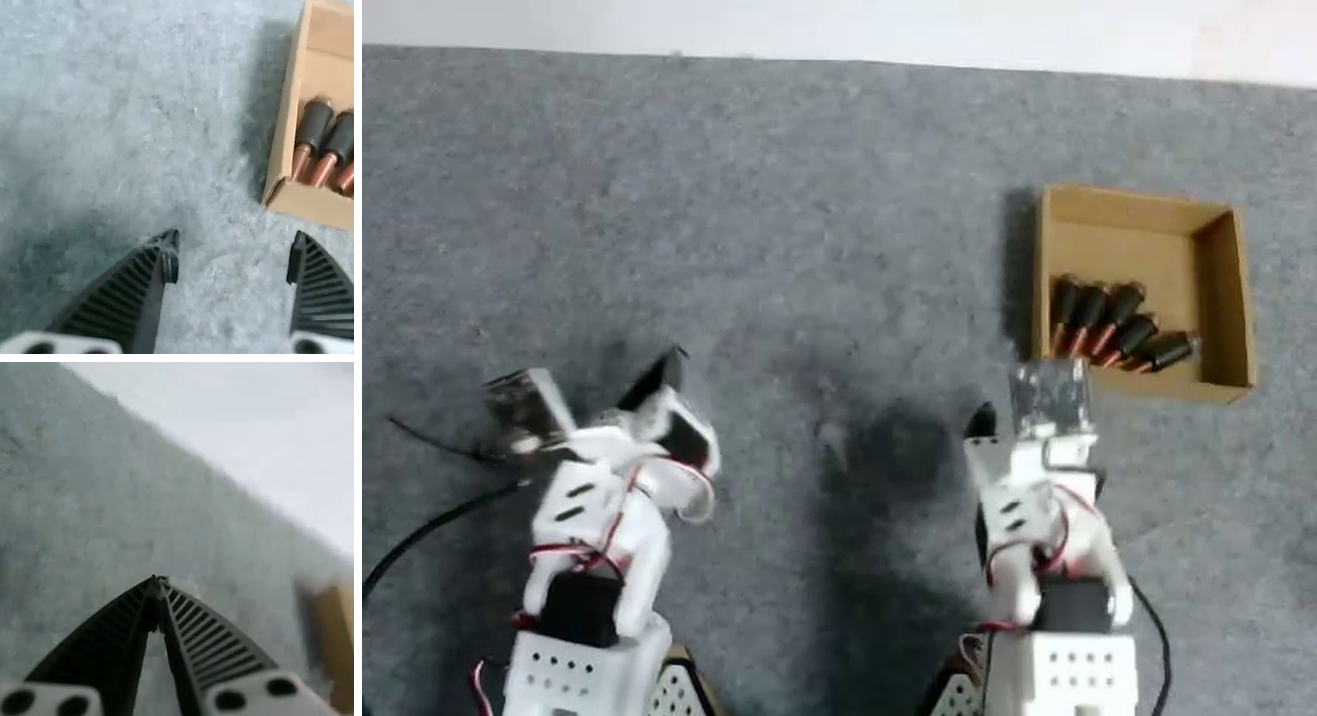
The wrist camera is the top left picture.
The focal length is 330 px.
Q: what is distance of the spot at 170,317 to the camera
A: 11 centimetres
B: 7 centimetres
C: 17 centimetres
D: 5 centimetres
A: C
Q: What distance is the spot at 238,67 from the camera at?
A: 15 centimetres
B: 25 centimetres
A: B
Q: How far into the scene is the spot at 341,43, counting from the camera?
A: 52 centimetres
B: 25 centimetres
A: B
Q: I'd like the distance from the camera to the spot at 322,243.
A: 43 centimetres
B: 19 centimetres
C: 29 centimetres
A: B
